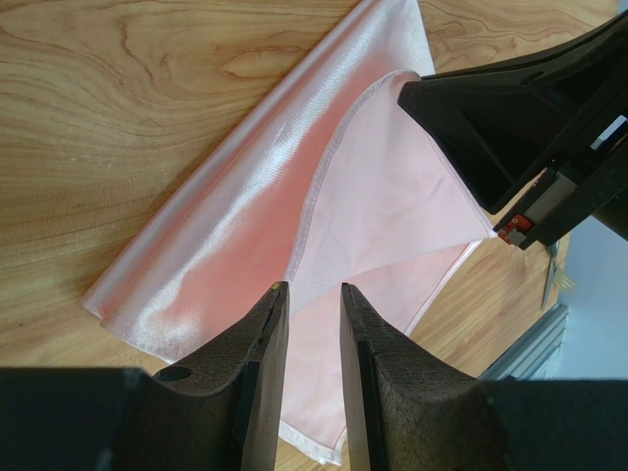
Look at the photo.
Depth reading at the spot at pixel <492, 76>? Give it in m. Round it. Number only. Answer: 0.18
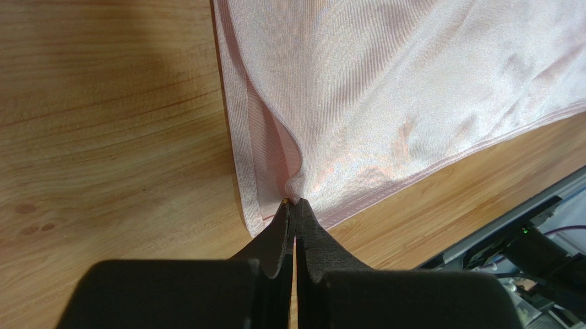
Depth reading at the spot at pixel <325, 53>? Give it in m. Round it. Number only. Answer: 0.12
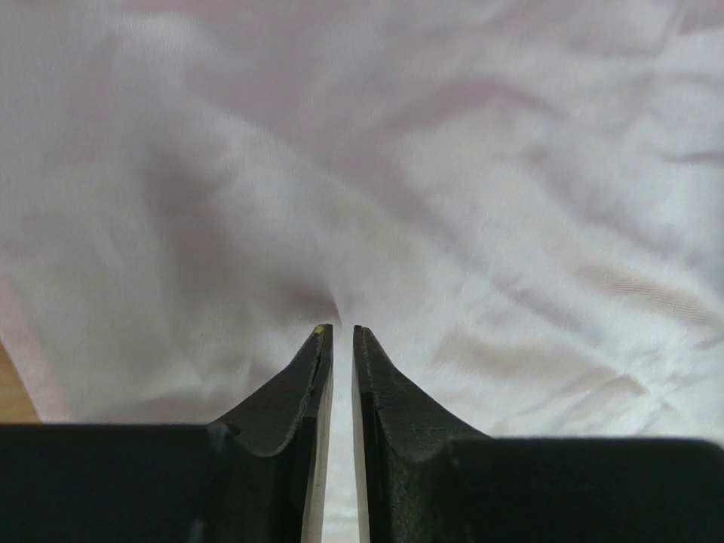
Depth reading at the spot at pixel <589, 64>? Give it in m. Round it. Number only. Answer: 0.17
